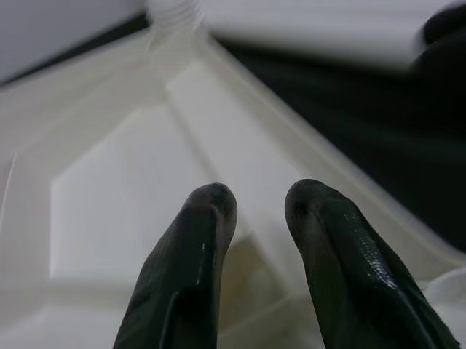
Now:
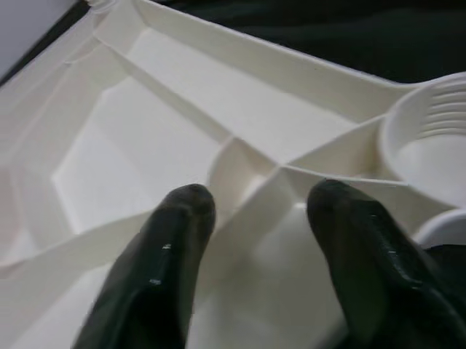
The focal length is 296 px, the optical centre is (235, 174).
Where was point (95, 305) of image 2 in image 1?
on the gripper
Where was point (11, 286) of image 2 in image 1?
out of view
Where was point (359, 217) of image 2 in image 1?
on the gripper
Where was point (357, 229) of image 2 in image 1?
on the gripper
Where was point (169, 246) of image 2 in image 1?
on the gripper
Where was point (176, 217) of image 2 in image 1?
on the gripper
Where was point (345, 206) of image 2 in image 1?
on the gripper
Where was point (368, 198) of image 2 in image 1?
on the gripper
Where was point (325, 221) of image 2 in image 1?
on the gripper
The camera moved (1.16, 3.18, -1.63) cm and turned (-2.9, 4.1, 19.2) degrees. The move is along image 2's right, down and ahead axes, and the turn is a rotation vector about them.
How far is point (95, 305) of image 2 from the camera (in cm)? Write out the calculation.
Match in image 1: it moves with the camera, so can't triangulate
Depth ≈ 6.1 cm
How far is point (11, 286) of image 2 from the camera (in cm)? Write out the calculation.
Match in image 1: out of view, so can't triangulate
Depth ≈ 14.9 cm
